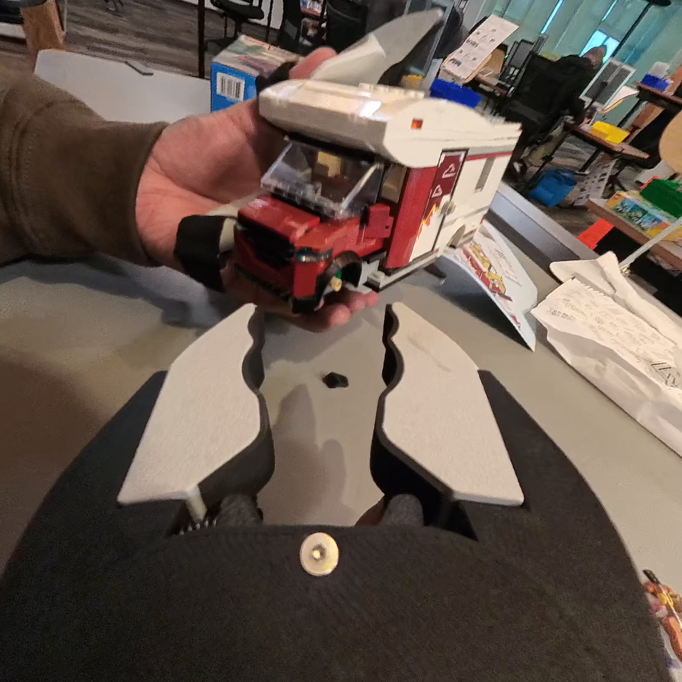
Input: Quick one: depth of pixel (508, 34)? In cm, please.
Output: It's 222.9 centimetres away.
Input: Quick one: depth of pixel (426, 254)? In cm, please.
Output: It's 17.7 centimetres away.
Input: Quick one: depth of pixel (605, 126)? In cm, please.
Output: It's 332.0 centimetres away.
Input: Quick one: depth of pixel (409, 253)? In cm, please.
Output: It's 16.1 centimetres away.
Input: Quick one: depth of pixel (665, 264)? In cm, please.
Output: It's 141.7 centimetres away.
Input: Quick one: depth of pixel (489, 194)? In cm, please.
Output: It's 19.1 centimetres away.
